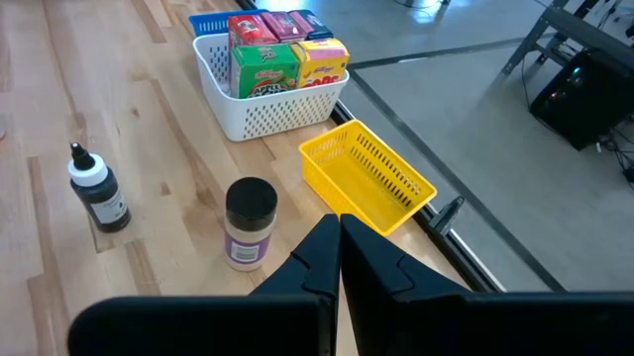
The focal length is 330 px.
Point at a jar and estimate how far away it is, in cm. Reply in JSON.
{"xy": [252, 196], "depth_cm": 28.1}
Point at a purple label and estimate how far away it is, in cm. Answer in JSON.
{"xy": [245, 252], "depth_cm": 31.8}
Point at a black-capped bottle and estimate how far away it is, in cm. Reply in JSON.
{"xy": [93, 181], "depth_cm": 28.0}
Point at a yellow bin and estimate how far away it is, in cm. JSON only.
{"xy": [370, 187], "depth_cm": 45.5}
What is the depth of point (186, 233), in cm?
36.1
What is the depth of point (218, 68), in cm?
49.1
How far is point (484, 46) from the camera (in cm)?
289.0
